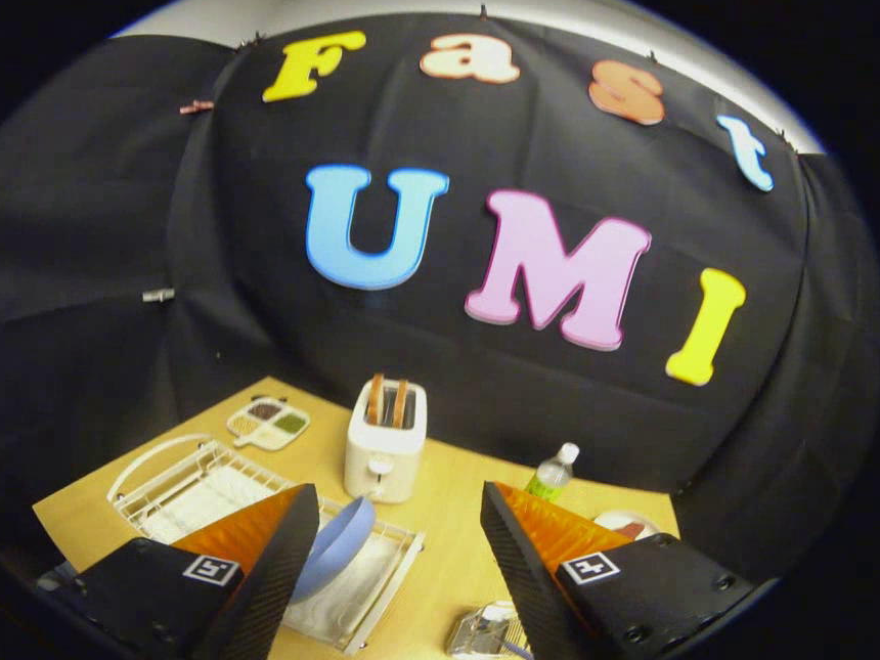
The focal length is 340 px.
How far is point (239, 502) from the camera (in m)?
0.457
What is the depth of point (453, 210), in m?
0.637
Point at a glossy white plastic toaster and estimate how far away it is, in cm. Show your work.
Location: (383, 453)
Opposite edges: (347, 431), (423, 448)
Apparent span = sqrt((423 - 347)^2 + (448 - 431)^2) = 78 px
Physical span ≈ 11.8 cm
Distance from the camera = focal length * physical span / apparent span = 340 * 11.8 / 78 = 51.4 cm
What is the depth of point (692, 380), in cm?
60.0
